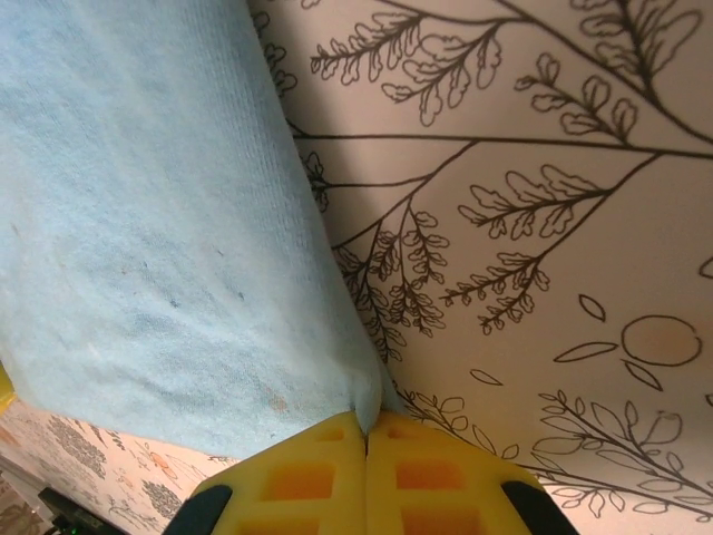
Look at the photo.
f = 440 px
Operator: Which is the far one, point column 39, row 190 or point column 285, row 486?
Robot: Point column 39, row 190
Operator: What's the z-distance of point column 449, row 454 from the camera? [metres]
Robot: Around 0.071 m
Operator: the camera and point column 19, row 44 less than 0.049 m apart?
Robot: No
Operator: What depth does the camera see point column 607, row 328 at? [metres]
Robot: Around 0.061 m
